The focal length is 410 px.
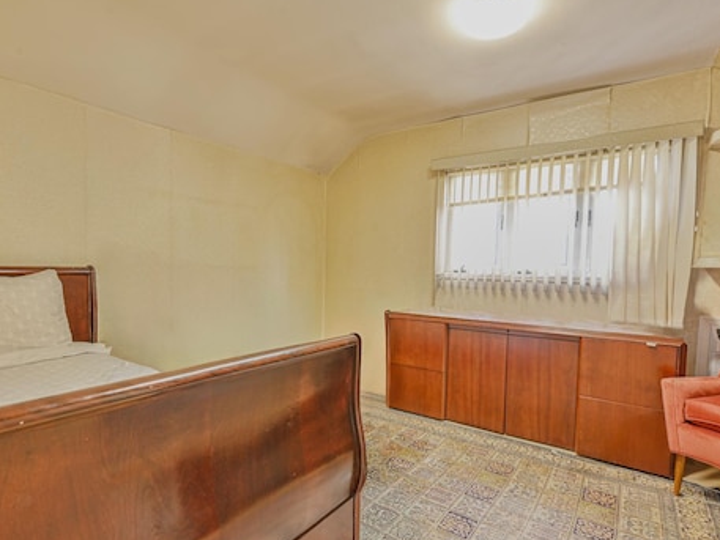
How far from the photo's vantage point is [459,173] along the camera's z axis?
11.5 ft

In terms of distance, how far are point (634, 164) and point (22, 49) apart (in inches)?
145

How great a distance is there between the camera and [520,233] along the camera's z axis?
3.15 meters

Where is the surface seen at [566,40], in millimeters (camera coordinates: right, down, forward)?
(1184, -1310, 2387)

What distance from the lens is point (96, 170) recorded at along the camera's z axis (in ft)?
8.94

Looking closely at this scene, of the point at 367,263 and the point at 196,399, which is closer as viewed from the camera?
the point at 196,399

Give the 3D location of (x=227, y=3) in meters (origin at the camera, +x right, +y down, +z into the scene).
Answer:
(-0.67, -1.35, 2.15)

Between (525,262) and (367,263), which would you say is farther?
(367,263)

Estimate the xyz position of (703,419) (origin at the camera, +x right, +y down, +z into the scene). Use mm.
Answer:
(1697, 743, 1948)

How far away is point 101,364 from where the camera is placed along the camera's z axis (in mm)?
2013

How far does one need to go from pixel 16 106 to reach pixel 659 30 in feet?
11.9

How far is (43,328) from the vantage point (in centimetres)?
217

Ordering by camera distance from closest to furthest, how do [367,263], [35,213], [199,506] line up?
[199,506], [35,213], [367,263]

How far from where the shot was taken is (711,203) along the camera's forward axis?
2524mm

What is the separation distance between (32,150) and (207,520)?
8.26ft

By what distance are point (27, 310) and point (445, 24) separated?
2695mm

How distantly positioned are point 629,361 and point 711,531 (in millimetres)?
885

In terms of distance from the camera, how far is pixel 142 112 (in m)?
2.88

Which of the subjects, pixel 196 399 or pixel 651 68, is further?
pixel 651 68

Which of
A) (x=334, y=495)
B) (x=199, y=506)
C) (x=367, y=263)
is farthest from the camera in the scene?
(x=367, y=263)

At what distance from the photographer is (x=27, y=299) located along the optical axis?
2.16 m

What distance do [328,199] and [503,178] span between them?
6.06 feet

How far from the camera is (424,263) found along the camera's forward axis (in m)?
3.68
